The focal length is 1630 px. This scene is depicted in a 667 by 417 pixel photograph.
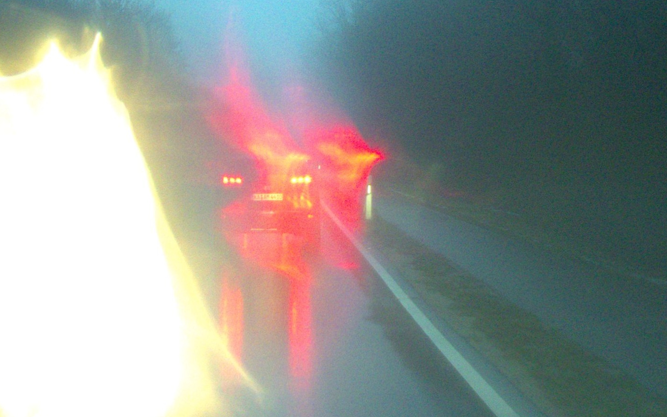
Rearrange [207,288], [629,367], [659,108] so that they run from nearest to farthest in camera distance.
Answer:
[629,367], [207,288], [659,108]

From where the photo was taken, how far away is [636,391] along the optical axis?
1153 cm

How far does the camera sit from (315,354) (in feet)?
83.2

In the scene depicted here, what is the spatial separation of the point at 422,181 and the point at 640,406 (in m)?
28.7

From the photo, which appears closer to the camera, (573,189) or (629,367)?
(629,367)

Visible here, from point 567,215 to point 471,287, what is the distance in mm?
28720

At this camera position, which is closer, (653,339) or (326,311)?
(653,339)

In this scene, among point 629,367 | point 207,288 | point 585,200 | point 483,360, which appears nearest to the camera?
point 483,360

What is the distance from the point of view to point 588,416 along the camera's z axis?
9.93 metres

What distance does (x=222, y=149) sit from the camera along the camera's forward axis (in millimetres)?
25461

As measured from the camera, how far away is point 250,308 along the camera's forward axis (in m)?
25.5

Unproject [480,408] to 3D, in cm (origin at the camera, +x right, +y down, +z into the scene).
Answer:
(91, 123, 1008)

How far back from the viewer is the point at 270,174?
83.2ft

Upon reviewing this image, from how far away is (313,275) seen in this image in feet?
83.4

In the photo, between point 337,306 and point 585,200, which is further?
point 585,200

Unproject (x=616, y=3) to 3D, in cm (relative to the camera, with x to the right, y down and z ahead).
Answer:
(744, -534, 4272)

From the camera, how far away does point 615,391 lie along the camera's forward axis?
1121cm

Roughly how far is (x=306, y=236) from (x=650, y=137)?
20204 mm

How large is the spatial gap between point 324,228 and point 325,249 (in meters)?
0.33

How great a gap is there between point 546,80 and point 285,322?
24995mm

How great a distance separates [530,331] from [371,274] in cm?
1105

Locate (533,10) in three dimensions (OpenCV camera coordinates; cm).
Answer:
(597, -586, 4856)

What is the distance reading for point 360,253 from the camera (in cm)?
2549
